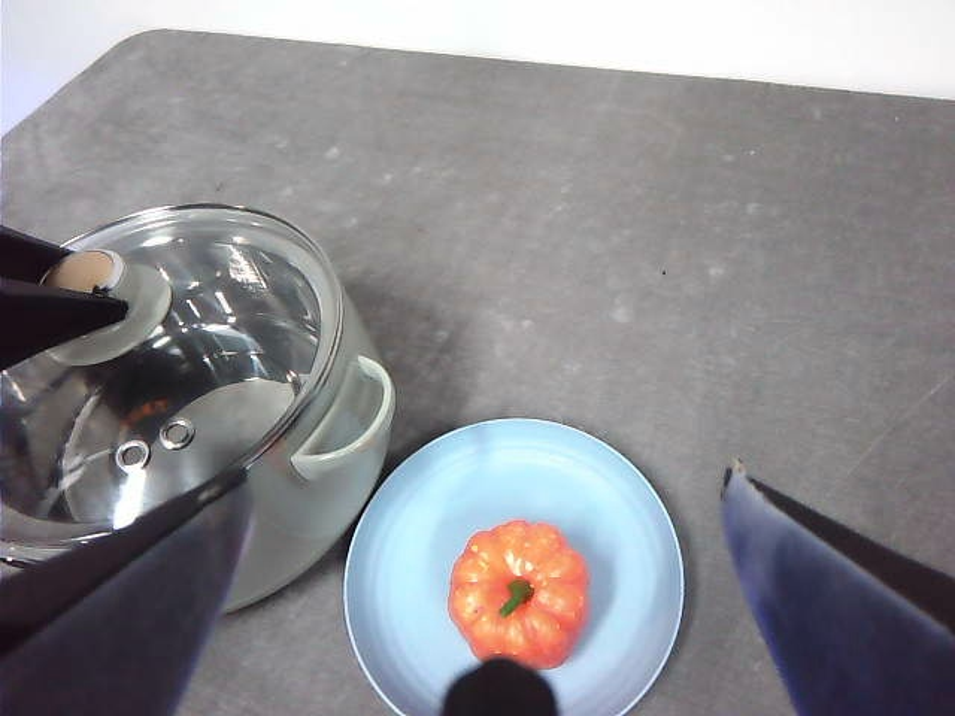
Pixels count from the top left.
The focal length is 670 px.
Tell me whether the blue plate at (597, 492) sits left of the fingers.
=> no
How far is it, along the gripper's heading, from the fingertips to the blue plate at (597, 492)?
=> 0.259 m
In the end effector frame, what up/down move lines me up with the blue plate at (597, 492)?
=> down 0.169 m
